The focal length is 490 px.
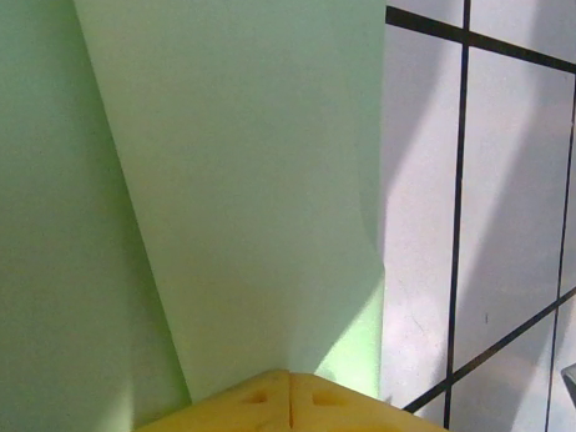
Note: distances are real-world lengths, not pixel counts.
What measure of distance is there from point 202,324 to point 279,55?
0.156 ft

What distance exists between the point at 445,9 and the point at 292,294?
8.4 cm

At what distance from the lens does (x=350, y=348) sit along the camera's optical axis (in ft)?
0.364

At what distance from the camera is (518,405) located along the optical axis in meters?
0.199

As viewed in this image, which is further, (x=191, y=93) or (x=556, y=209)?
(x=556, y=209)

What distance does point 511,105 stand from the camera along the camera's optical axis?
0.162 metres

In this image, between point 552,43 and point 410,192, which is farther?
point 552,43

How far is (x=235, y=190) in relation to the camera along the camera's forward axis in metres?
0.083

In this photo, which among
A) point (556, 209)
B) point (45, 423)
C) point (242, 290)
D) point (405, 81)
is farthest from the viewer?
point (556, 209)

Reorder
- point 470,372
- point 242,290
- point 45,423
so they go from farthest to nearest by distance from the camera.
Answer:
point 470,372 > point 242,290 > point 45,423

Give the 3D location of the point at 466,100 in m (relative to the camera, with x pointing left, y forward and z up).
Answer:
(-0.050, 0.139, 0.032)

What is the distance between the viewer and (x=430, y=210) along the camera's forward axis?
0.132m

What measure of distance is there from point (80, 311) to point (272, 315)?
0.036m

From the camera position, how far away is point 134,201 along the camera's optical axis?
0.230 ft

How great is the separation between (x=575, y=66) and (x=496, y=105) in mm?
77

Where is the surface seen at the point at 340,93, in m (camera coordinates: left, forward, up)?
(-0.011, 0.099, 0.024)

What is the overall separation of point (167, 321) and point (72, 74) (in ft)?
0.127

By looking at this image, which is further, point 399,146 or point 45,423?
point 399,146

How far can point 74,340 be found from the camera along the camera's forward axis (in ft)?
0.219

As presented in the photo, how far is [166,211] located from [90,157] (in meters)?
0.014

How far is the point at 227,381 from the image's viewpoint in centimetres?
8.6

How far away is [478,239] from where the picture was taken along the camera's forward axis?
15.4cm

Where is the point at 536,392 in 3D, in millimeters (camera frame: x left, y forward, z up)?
(-108, 215, -77)
